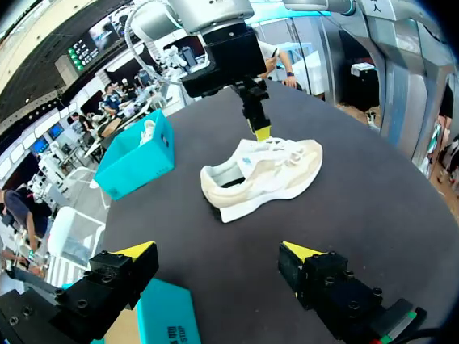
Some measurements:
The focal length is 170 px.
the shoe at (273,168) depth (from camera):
30.4 centimeters
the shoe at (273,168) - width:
12.8 centimeters
